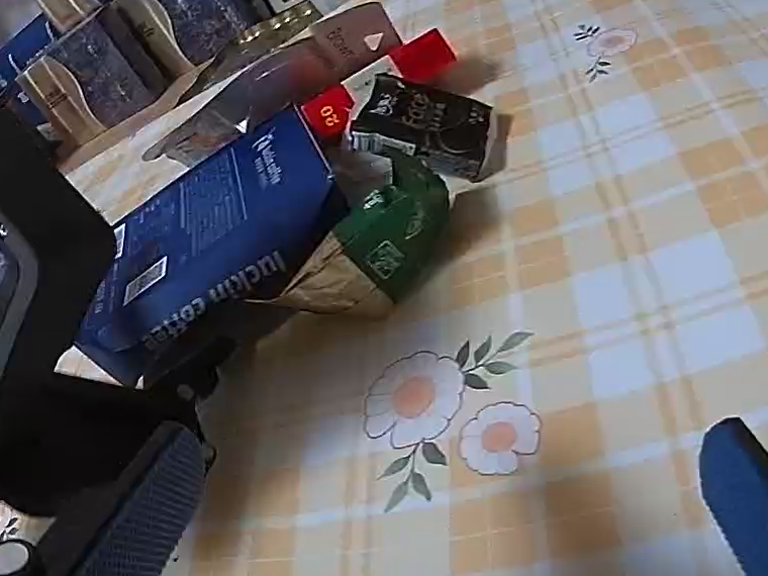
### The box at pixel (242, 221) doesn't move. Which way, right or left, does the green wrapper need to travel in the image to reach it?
left

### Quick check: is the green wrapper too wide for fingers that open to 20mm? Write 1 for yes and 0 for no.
1

